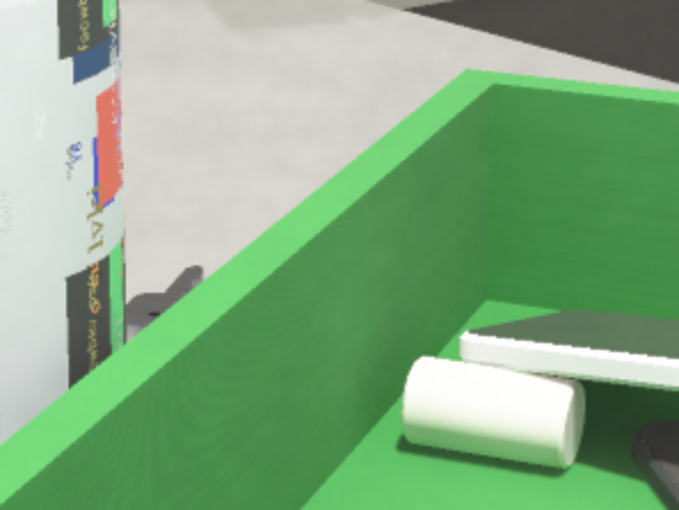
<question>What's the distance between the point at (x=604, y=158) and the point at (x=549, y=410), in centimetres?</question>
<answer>approximately 12.3 centimeters</answer>
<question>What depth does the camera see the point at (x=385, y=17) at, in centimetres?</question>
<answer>approximately 109.0 centimeters</answer>
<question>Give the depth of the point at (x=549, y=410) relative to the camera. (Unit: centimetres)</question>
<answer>approximately 60.4 centimeters</answer>
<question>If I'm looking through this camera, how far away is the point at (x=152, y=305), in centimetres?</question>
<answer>approximately 72.7 centimeters</answer>
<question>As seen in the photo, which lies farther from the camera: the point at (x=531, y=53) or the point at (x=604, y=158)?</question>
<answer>the point at (x=531, y=53)</answer>
